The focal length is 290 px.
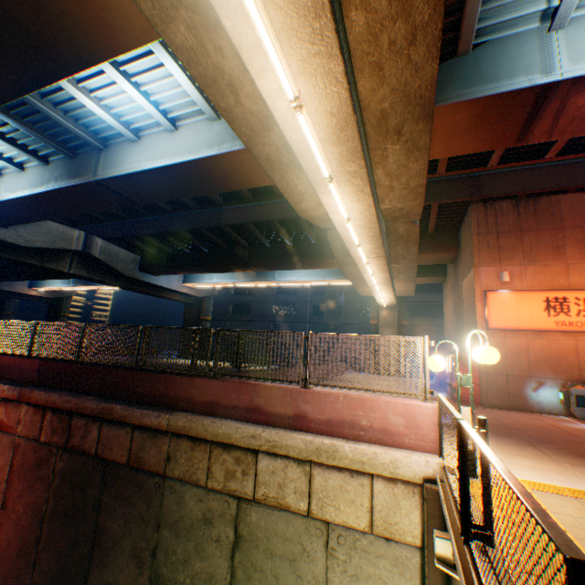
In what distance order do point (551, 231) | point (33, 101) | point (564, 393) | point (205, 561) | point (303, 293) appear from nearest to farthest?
point (205, 561) → point (33, 101) → point (564, 393) → point (551, 231) → point (303, 293)

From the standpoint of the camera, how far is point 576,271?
11.5 metres

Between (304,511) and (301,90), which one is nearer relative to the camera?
(301,90)

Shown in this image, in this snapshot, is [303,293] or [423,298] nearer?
[423,298]

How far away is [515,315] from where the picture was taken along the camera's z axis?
38.7 feet

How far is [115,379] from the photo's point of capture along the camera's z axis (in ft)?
27.7

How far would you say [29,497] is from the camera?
852 cm

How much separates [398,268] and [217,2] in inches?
604

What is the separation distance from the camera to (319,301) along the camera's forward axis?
42312 millimetres

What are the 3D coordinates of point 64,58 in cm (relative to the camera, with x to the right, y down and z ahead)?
(-496, -508, 636)

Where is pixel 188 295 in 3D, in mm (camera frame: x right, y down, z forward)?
(-11428, 352, 32219)

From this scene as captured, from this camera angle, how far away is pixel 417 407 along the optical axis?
5.59 m

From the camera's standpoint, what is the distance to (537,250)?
1213 centimetres

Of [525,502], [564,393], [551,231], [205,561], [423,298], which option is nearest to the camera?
[525,502]

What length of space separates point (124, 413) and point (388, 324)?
2279 centimetres

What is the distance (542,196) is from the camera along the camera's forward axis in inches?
491

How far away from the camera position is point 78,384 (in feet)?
29.4

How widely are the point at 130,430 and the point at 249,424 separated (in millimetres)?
3516

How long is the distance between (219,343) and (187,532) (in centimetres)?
422

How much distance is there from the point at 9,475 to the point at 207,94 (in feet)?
40.5

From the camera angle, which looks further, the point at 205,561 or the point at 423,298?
the point at 423,298

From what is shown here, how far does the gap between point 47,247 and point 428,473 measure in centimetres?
2351

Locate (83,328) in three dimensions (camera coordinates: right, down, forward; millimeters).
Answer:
(-6750, 1167, 9453)
